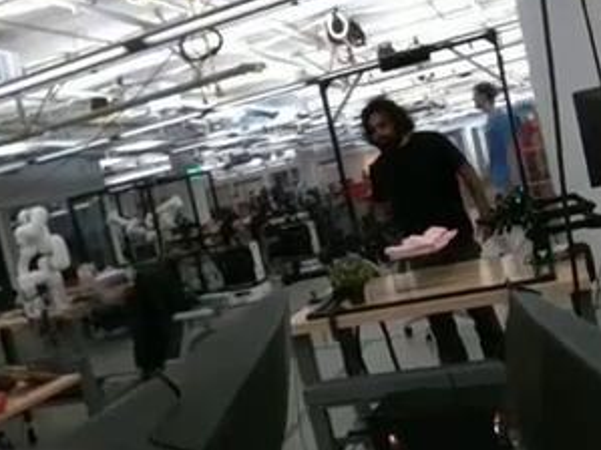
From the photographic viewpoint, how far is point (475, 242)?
2.987 m

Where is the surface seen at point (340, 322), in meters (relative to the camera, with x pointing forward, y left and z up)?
(2.622, -0.167, -0.392)

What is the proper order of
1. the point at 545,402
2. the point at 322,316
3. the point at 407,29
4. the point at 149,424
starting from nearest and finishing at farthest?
the point at 149,424, the point at 545,402, the point at 322,316, the point at 407,29

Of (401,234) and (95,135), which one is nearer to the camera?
(401,234)

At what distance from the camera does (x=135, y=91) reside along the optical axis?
17.821 ft

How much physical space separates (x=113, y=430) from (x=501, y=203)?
2.944 metres

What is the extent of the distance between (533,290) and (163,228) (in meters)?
3.729

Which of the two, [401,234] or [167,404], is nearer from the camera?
[167,404]

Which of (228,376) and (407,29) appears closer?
(228,376)

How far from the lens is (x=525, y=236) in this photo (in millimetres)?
2815

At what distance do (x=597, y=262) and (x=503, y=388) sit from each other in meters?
0.713

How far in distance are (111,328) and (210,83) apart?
206.6 cm

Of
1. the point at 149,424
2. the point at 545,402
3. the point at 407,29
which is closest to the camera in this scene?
the point at 149,424

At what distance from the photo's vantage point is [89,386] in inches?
140.22

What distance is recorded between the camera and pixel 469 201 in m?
2.964

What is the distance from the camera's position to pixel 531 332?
0.091m

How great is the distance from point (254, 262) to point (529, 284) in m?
3.303

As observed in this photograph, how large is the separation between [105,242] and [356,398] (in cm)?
342.0

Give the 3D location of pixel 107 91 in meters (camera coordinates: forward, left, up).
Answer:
(5.443, 1.594, 1.113)

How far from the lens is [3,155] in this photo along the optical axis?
18.128 ft

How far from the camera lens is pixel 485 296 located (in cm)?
242.1

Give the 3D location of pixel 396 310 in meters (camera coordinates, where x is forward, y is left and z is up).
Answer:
(2.531, -0.382, -0.333)

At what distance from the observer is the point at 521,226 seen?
2.806 meters
